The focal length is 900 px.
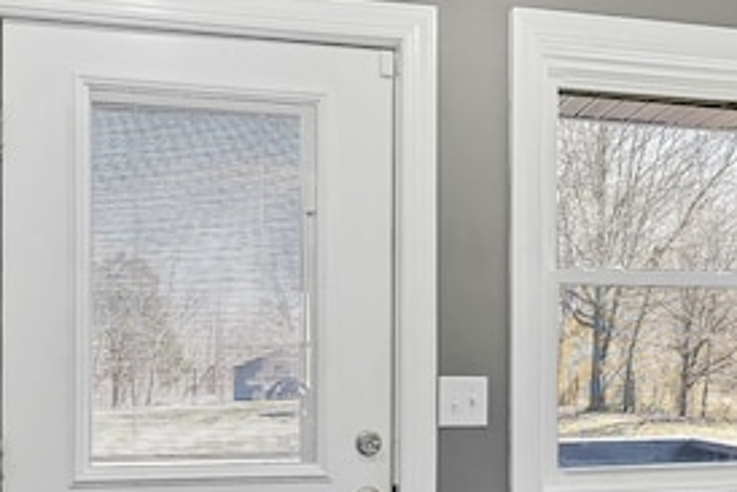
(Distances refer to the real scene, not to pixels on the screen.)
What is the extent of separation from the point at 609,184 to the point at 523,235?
32 centimetres

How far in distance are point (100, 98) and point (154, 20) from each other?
0.70 feet

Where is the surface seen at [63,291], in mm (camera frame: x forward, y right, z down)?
(2054, -684, 109)

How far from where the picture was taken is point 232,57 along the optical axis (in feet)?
7.19

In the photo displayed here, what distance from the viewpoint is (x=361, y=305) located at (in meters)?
2.18

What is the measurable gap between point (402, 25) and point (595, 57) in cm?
50

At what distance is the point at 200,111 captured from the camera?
2.19 metres

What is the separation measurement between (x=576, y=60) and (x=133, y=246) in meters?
1.19

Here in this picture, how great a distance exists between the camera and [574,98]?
239 cm

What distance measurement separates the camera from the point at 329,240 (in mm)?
2177

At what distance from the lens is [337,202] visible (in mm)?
2193

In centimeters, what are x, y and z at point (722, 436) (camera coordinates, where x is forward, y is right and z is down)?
(235, 96, 52)

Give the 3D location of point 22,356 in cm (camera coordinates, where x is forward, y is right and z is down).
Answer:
(202, -77, 25)

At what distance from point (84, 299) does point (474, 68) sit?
108cm

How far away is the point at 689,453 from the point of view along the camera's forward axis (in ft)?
7.62

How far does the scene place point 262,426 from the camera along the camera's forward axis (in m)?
2.12

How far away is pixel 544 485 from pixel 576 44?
3.65ft

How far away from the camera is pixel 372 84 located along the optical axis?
2250 millimetres
